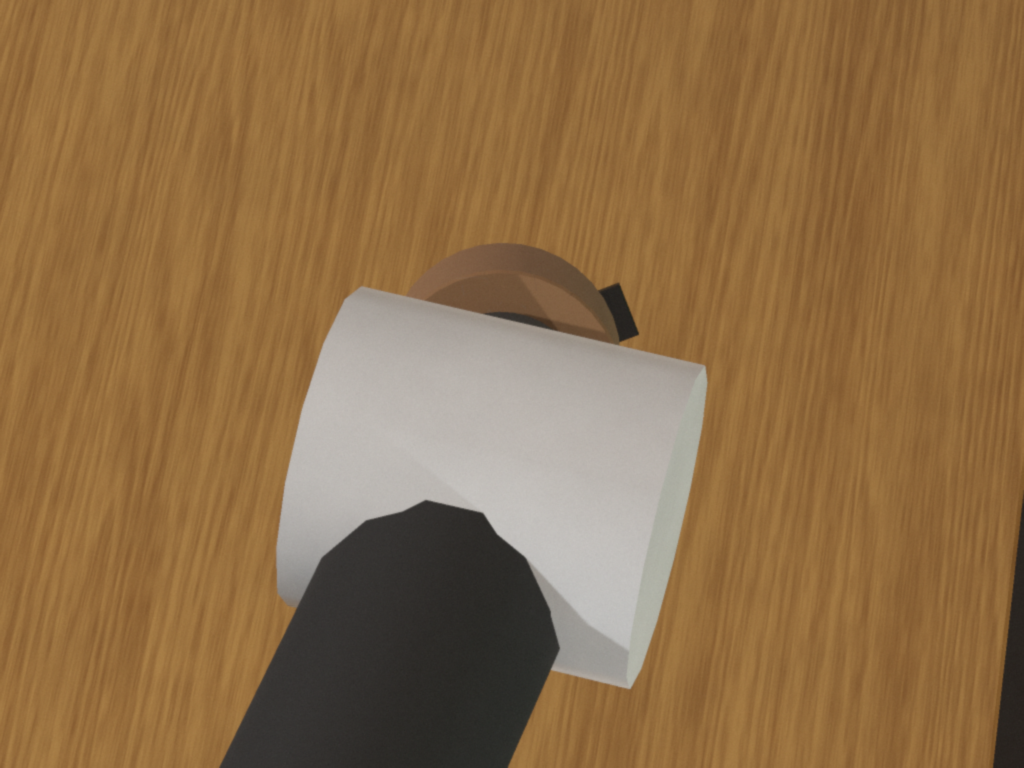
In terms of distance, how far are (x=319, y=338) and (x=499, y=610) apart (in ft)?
2.358

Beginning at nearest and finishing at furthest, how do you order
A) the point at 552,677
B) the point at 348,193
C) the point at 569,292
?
the point at 569,292
the point at 552,677
the point at 348,193

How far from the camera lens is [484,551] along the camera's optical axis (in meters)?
1.025

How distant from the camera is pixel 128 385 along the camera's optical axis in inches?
67.70

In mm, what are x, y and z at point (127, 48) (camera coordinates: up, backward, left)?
(163, -1802, 187)

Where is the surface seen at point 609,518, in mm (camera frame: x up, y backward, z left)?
(-37, -1024, -27)

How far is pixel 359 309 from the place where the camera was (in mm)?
1059

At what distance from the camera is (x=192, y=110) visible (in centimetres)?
178.5

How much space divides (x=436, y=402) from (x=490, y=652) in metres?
0.073

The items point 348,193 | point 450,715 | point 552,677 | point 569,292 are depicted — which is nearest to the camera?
point 450,715

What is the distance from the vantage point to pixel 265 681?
1.020 metres

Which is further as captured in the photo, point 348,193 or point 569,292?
point 348,193

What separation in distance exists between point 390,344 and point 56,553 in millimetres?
664

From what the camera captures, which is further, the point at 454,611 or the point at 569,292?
the point at 569,292

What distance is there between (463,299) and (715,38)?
60.7 cm

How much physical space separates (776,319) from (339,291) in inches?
8.09

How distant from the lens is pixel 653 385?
104.4 centimetres

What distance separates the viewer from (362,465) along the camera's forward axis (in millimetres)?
1034

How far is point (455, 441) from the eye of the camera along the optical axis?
1.031m

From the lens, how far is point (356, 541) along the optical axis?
103.2 centimetres

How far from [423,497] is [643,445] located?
0.063 meters

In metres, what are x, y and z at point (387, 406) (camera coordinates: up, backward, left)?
(-0.006, -1.036, 0.035)

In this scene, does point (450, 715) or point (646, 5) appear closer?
point (450, 715)
